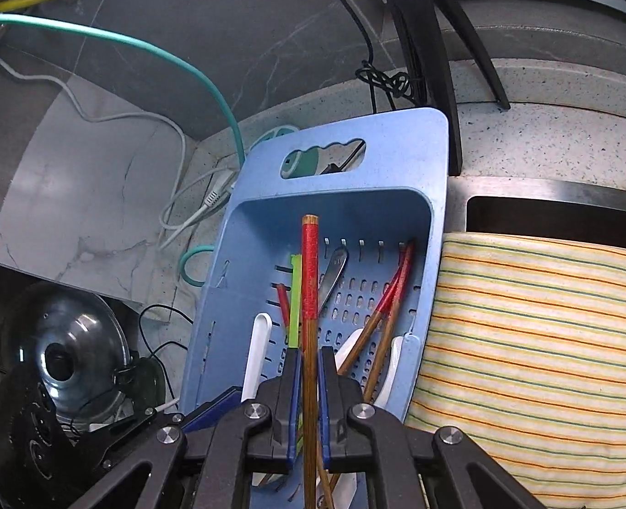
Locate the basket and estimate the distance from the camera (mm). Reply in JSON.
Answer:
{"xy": [399, 148], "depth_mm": 155}

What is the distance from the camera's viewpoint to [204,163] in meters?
0.444

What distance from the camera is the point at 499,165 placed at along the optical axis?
195mm

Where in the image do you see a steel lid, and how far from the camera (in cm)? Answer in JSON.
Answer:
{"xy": [74, 331], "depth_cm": 37.4}

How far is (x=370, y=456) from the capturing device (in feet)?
0.196

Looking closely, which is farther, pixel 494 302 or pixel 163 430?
pixel 494 302

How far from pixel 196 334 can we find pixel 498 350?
217 mm

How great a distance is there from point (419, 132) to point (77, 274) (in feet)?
1.391

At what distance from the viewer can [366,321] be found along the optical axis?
0.697ft

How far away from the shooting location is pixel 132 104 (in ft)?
1.091

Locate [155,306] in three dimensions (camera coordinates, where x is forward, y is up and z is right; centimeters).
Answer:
(38.3, -7.6, -24.3)

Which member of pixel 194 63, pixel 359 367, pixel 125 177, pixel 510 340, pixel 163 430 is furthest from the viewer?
pixel 125 177

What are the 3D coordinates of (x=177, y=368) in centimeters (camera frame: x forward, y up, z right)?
(35.0, -16.0, -19.6)

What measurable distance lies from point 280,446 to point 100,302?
0.537 meters

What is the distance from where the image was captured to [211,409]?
146 millimetres

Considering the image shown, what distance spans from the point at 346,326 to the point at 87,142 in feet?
1.379

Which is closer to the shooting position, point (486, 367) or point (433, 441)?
point (433, 441)

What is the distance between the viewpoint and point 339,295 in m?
0.235

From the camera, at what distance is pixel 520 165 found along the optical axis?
0.599ft
